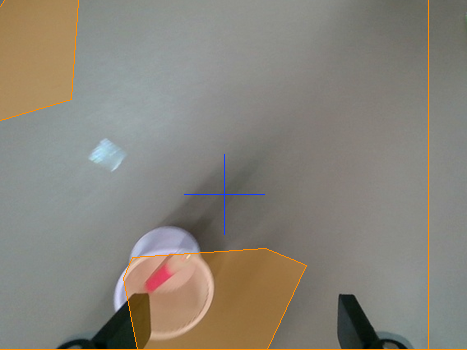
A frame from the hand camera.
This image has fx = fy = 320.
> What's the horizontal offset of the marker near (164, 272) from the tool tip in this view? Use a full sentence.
Lining my fingers up with the marker near (164, 272) takes a sideways move of 10.1 cm to the left.
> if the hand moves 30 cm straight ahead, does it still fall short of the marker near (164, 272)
No.
